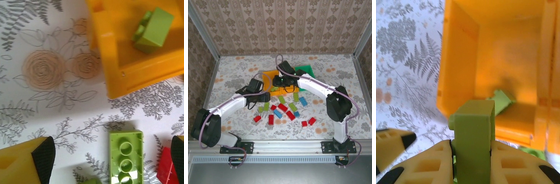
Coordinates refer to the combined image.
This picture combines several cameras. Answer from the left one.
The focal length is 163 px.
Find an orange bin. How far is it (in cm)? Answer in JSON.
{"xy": [113, 46], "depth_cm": 9.8}
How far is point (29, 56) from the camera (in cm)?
15.7
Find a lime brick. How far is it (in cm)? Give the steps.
Location: (126, 157)
Edges: (110, 157), (143, 157)
Size in pixels = 143 − 110 = 33 px
Physical size ≈ 3.2 cm
Distance = focal length × physical size / size in pixels = 163 × 3.2 / 33 = 15.8 cm
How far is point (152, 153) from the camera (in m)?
0.170
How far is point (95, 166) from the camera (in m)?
0.160
